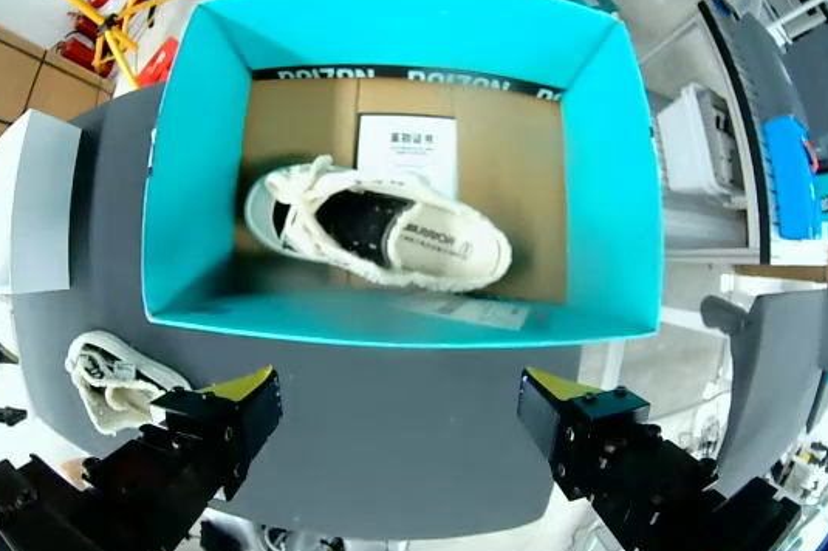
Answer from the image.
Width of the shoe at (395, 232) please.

Roughly 3.3 inches.

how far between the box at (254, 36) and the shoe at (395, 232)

Roughly 10.0 inches.

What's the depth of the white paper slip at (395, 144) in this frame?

Roughly 13.6 inches.

